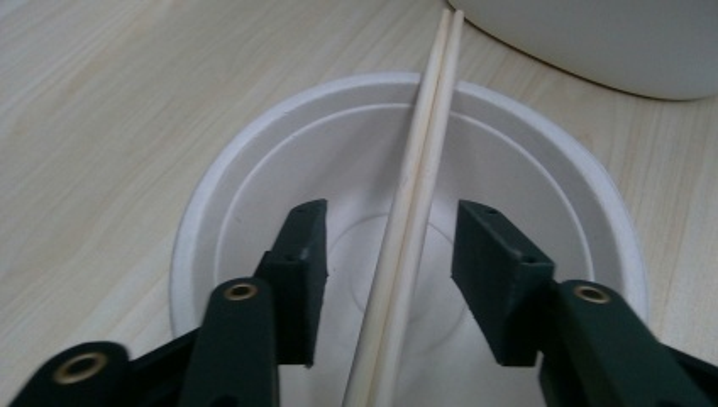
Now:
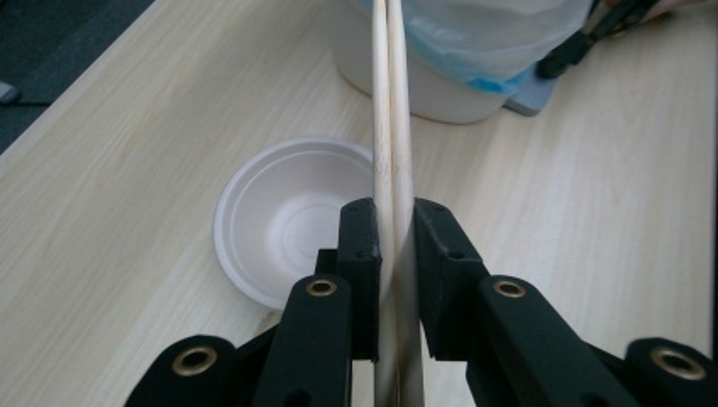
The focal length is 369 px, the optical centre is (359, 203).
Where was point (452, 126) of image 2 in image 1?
[651, 101]
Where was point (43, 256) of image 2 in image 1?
out of view
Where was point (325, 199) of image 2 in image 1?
hidden
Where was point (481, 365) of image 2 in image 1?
on the gripper
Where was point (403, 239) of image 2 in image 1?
moved
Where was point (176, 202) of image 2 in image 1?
[140, 175]
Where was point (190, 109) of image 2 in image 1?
[195, 29]
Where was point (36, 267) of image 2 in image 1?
out of view
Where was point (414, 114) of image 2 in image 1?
[579, 73]
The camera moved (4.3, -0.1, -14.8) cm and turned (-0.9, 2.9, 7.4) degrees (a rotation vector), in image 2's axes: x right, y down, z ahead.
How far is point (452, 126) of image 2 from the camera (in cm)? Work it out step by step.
Same point in image 1: (651, 101)
Lens distortion: small
Without the rotation = (651, 101) rotated by (0.9, -2.9, -7.4) degrees = (608, 64)
Disparity in x = 608 - 452 = 156 px
Pixels from centre = 608 - 359 = 249 px
Depth = (focal length * move right - pixels from centre * move ahead) / disparity = (369 * 4.3 - 249 * (-14.8)) / 156 = (1586.7 - (-3685.2)) / 156 = 5271.9 / 156 = 33.8 cm
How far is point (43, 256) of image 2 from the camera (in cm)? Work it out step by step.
Same point in image 1: out of view, so can't triangulate
Depth by eye: about 30.1 cm
